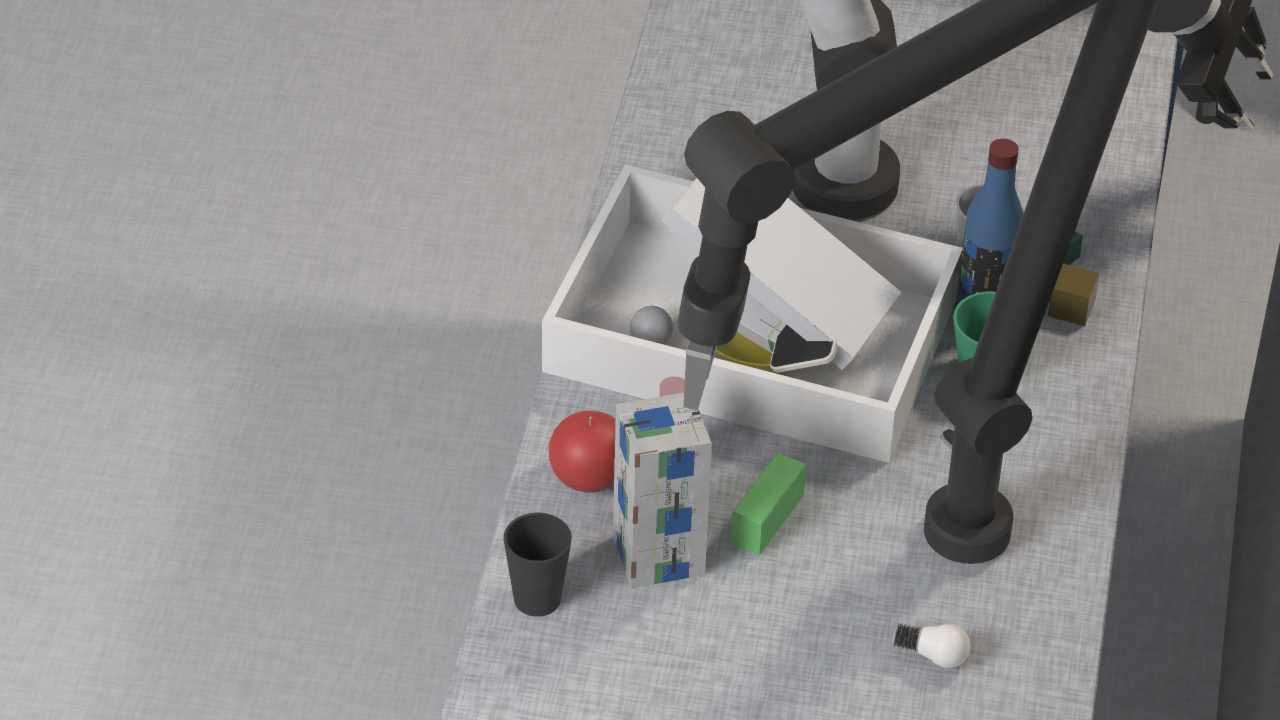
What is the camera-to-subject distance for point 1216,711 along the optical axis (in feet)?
14.204

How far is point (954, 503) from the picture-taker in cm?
355.7

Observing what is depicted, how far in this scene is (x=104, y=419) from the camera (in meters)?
4.636

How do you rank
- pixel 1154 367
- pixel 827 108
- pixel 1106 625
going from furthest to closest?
1. pixel 1154 367
2. pixel 1106 625
3. pixel 827 108

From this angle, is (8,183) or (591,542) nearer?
(591,542)

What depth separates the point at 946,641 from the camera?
3459mm

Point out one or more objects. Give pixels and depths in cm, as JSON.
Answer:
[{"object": "box", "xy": [803, 275], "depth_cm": 370.5}, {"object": "bottle", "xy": [991, 223], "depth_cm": 372.4}]

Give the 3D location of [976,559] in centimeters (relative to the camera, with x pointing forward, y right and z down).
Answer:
(357.5, 33.5, 19.9)

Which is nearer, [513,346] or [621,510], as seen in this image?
[621,510]

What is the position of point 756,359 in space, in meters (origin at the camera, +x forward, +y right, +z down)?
(3.775, 0.123, -0.001)

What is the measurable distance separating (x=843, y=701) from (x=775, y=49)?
3.212 feet

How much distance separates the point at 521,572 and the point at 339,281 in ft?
4.675

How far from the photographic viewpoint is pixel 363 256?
4867mm

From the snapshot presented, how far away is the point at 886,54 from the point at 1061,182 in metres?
0.288

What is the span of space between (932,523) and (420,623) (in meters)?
1.009

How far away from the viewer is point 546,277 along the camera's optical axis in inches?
190.76

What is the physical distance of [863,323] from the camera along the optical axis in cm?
370.8

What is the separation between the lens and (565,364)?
374.4 centimetres
